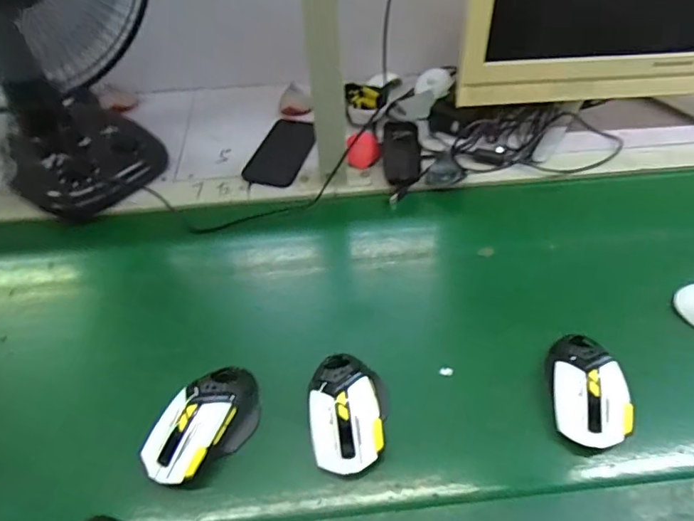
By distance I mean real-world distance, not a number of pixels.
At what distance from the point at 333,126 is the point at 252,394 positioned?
1.048 feet

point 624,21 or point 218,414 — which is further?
point 624,21

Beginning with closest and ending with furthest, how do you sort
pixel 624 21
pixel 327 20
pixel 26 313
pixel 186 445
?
pixel 186 445 < pixel 327 20 < pixel 26 313 < pixel 624 21

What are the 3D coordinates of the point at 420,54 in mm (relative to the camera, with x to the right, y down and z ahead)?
(123, -342, 838)

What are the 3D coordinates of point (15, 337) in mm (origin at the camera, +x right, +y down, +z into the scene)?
(-358, 84, 563)

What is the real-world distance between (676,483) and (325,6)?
1.763 ft

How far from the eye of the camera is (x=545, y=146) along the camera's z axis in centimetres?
70.9

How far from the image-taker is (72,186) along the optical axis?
0.65 metres

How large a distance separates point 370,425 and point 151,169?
45.7cm

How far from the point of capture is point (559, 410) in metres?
0.46

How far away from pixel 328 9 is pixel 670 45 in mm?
546

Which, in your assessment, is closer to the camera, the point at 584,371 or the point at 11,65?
the point at 584,371

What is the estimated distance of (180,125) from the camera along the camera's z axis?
2.483ft

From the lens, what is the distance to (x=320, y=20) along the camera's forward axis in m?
0.50

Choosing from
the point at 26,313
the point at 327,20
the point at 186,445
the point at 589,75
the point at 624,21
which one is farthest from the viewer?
the point at 624,21

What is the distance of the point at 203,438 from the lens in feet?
1.45

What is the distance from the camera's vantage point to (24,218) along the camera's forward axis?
28.14 inches

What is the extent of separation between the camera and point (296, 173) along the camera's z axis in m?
0.70

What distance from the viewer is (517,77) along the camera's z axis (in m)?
0.65

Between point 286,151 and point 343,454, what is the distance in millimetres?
437

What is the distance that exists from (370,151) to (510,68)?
21.1cm

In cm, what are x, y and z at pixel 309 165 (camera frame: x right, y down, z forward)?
(-5.1, -13.2, 70.5)

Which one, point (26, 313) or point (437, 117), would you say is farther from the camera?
point (437, 117)
